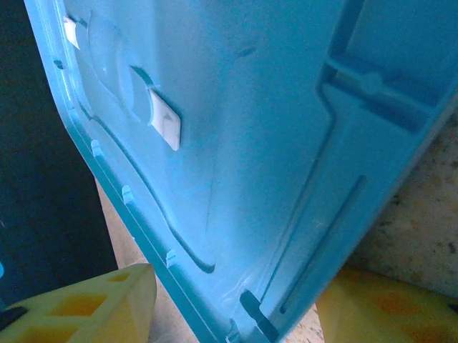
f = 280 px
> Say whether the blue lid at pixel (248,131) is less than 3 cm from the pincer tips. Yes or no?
no
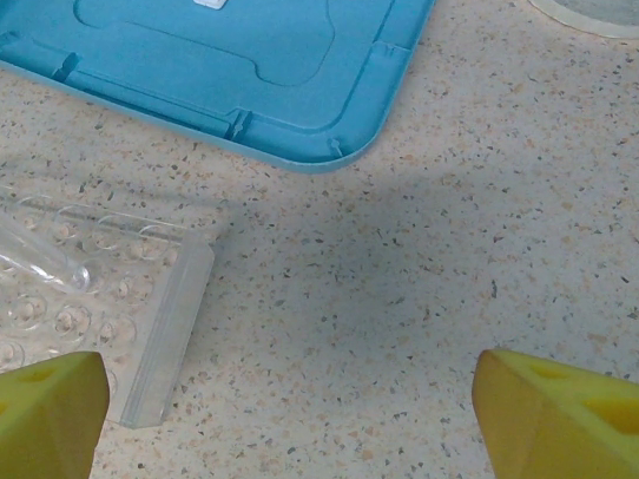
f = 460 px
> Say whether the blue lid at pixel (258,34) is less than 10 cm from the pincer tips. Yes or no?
no
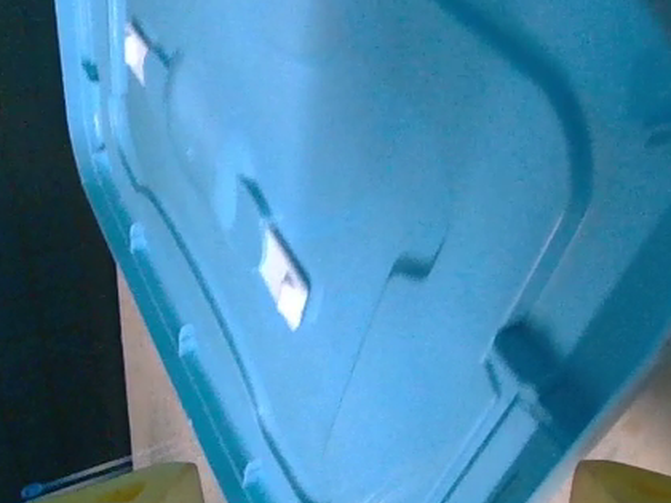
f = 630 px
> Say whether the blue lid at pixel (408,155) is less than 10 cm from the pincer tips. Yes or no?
yes
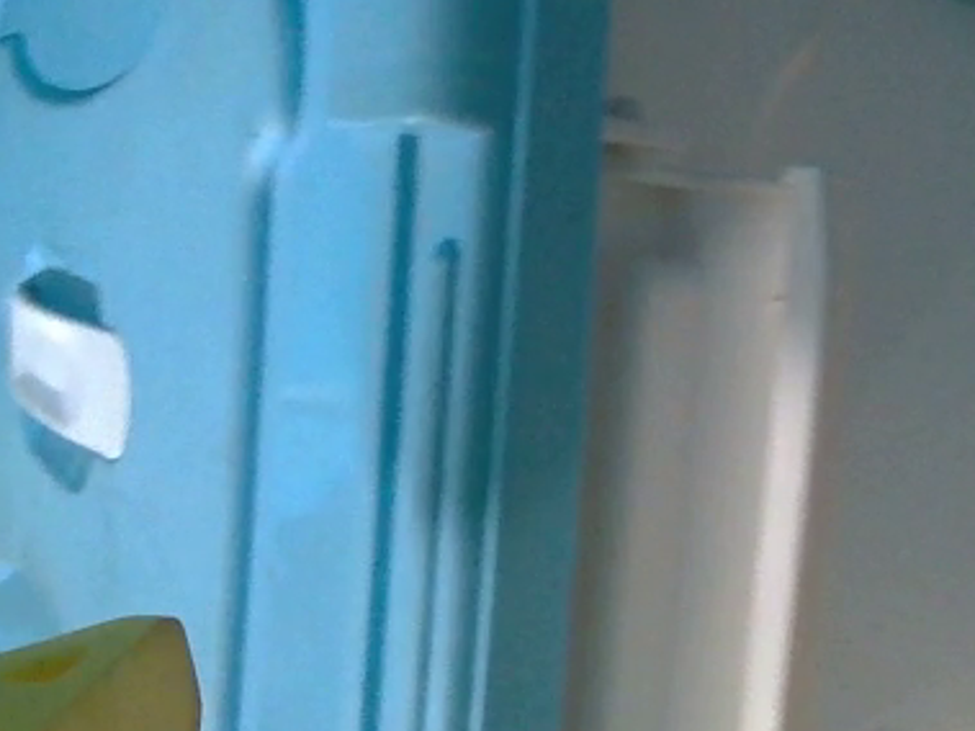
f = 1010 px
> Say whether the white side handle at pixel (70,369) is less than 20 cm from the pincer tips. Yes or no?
yes
